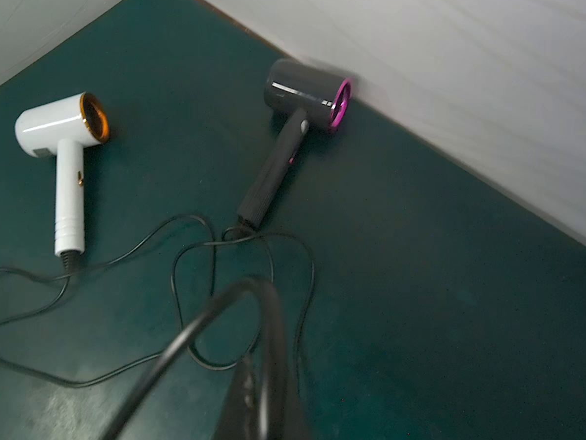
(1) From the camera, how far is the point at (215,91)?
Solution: 556 millimeters.
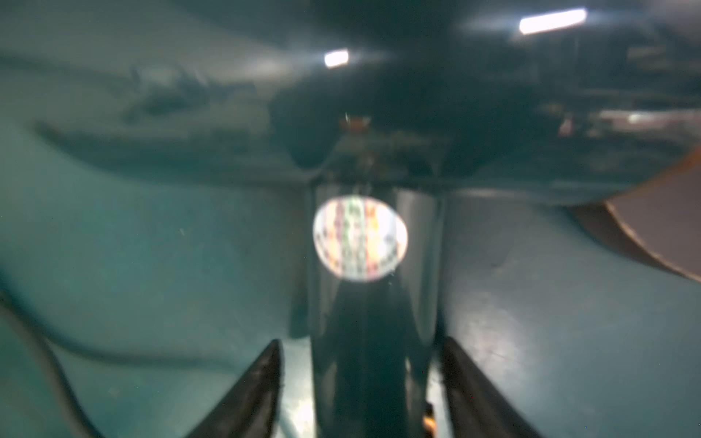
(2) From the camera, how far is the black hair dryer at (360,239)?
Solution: 49 millimeters.
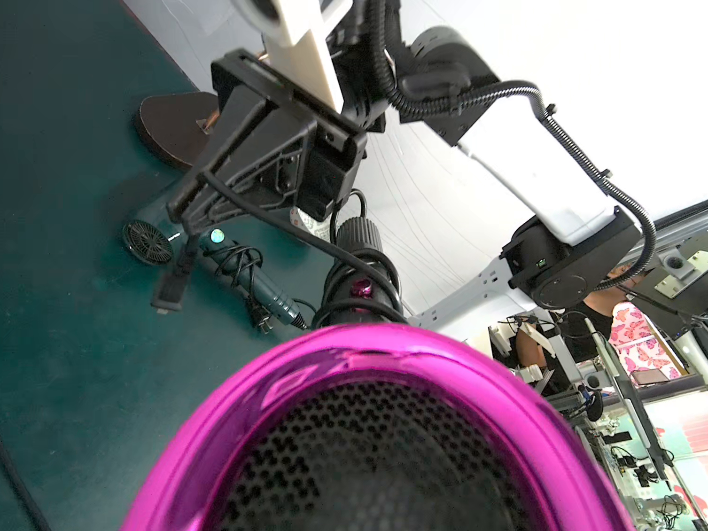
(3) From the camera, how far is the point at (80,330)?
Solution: 320 millimeters.
